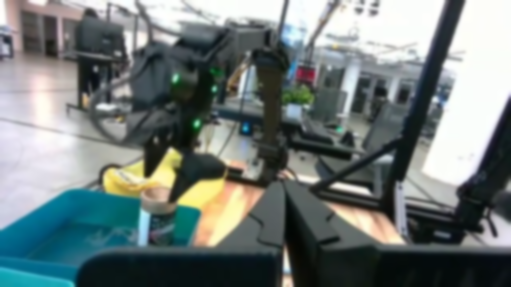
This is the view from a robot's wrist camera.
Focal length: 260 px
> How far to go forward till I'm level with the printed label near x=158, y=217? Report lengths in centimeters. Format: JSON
{"answer_cm": 24.9}
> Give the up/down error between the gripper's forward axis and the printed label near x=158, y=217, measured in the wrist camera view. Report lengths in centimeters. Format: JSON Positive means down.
{"down_cm": 19.2}
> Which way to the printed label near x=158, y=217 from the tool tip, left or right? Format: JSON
{"answer": "left"}
